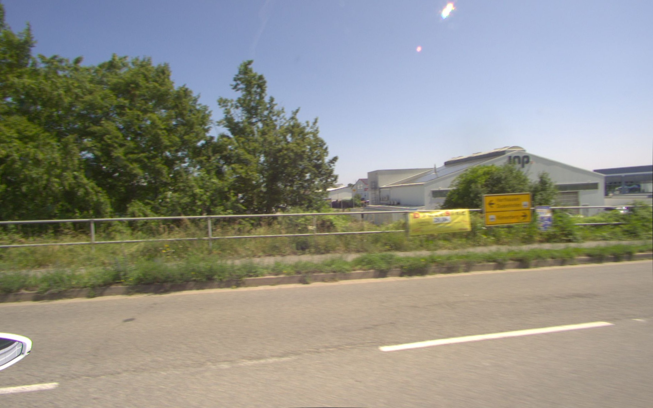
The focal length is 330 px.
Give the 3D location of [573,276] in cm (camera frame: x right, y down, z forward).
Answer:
(511, 133, 692)

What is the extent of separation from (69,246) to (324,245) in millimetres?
6887

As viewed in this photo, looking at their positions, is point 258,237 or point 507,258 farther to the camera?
point 258,237

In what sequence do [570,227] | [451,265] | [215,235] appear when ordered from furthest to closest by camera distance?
[570,227] → [215,235] → [451,265]

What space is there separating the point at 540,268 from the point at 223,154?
10.4m

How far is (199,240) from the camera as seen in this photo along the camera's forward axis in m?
9.39

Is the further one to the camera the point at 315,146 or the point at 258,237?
the point at 315,146

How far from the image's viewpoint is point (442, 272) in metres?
7.50

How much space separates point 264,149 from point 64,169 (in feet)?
20.3

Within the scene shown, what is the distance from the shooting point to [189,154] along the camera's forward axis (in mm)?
13484

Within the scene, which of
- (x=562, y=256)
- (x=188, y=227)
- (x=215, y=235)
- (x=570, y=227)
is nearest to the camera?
(x=562, y=256)

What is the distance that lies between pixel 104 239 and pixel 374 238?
815 centimetres

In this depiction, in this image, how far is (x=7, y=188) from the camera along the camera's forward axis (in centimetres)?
976

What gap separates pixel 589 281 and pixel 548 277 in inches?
26.3

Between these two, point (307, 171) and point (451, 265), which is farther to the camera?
point (307, 171)

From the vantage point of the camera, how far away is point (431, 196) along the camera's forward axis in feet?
152

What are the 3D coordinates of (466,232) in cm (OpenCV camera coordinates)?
(464, 71, 1114)

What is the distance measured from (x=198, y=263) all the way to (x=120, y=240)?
3827mm

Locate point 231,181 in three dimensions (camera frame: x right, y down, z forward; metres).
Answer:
(-2.97, -0.88, 10.38)

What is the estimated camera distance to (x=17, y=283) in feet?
19.9

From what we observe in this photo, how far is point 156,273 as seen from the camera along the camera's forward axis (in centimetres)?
622

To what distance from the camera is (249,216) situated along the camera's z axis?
11.7 meters

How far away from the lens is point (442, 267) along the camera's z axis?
7.53 metres
